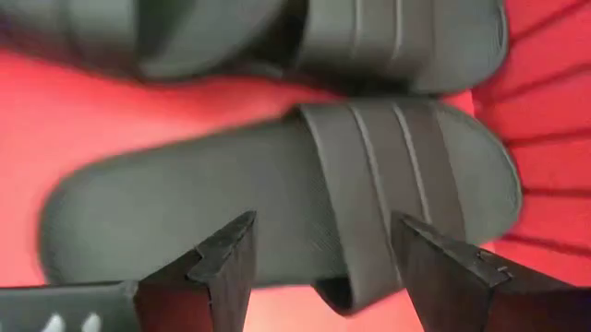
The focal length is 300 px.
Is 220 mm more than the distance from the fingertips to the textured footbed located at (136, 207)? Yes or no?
Yes
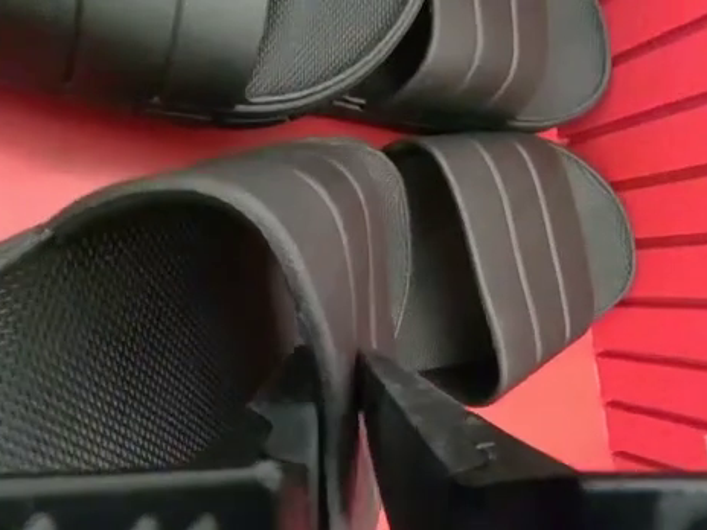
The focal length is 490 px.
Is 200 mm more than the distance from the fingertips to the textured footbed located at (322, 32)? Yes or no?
Yes
